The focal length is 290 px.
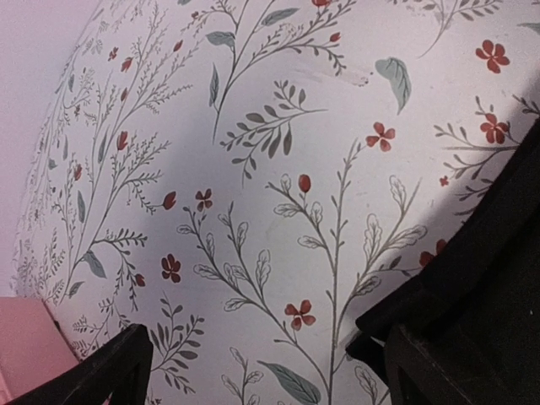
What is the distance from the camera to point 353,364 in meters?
0.10

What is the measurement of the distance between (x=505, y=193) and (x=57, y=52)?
460 mm

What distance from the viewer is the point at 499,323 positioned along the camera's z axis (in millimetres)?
81

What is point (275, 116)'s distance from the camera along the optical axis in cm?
13.5

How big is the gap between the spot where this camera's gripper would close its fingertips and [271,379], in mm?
44

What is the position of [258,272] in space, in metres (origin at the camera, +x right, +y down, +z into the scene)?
(-0.004, 0.034, 0.130)

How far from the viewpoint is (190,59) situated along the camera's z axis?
0.556 ft

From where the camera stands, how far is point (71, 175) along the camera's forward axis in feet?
0.75

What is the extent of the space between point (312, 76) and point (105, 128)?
176 millimetres

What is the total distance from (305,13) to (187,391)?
8.98 inches

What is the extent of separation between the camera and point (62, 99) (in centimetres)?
27.5

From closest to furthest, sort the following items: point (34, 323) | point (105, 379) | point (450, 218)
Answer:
point (105, 379)
point (450, 218)
point (34, 323)

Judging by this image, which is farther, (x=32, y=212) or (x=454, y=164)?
(x=32, y=212)

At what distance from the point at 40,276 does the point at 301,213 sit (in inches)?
12.60

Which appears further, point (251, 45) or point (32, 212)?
point (32, 212)

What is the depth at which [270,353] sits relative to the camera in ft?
0.40

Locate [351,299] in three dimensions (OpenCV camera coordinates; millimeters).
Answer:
(34, 41, 109)

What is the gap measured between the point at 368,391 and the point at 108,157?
0.742 feet

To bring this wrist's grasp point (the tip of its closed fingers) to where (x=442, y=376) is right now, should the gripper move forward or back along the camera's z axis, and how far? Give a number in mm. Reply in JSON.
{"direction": "back", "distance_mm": 37}

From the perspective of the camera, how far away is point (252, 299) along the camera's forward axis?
5.10 inches

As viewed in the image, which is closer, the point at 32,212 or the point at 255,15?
the point at 255,15

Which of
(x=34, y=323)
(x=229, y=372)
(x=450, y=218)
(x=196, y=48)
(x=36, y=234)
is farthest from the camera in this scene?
(x=36, y=234)

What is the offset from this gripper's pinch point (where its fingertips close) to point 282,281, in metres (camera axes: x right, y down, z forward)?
(0.006, -0.015, 0.030)

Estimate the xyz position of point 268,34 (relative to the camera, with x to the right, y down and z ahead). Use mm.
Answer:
(1, -92, 144)

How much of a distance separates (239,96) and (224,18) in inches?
2.56

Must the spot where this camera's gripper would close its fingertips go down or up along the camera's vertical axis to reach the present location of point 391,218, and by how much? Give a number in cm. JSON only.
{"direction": "up", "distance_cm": 4.4}

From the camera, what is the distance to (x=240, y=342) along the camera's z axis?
0.13 m
